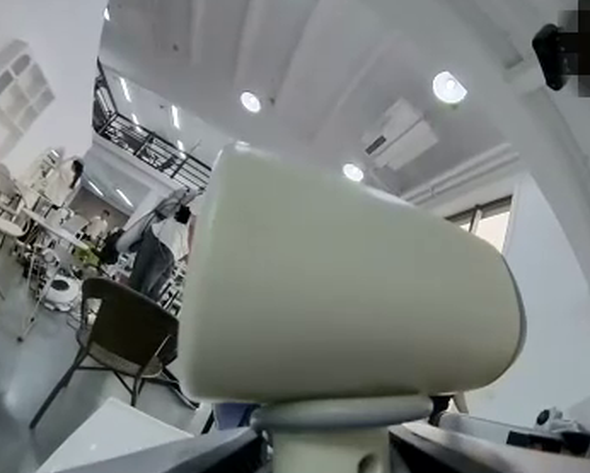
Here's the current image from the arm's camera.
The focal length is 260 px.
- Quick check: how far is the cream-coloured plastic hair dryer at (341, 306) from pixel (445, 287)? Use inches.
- Approximately 1.6 in.
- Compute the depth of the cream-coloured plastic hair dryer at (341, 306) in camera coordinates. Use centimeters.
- That's 7.2 cm.
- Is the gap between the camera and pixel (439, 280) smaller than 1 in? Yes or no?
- No.
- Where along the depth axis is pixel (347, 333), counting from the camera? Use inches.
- It's 2.8 in away.
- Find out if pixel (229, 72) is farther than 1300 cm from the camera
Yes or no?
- No.
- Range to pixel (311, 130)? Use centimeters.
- 700.7 cm or so.
